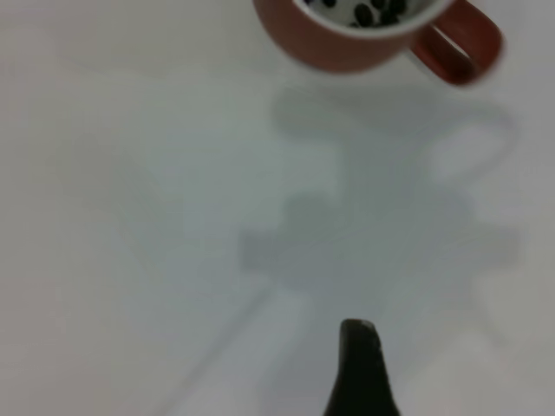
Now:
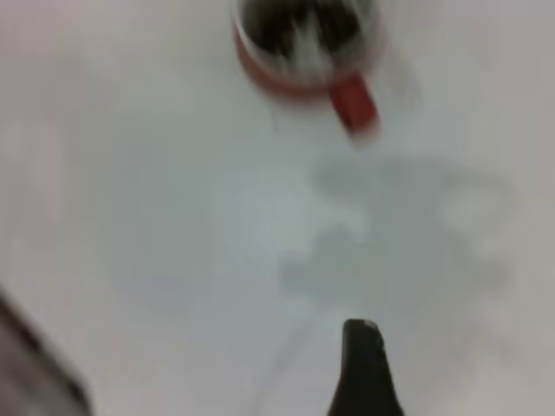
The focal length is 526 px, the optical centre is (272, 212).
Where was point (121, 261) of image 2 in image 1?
out of view
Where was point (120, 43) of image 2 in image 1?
out of view
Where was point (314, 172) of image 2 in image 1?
out of view
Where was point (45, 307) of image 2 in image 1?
out of view
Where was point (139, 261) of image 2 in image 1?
out of view
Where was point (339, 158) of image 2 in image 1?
out of view
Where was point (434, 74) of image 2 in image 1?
out of view
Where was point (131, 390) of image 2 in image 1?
out of view
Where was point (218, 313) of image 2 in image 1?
out of view
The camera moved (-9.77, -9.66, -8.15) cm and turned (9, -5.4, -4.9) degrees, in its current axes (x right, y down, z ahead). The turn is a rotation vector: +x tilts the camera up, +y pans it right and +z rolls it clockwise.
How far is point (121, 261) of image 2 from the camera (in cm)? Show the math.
In image 1: out of view, so can't triangulate
Estimated depth ≈ 39.9 cm
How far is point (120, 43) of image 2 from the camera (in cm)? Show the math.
In image 1: out of view, so can't triangulate
Estimated depth ≈ 39.0 cm
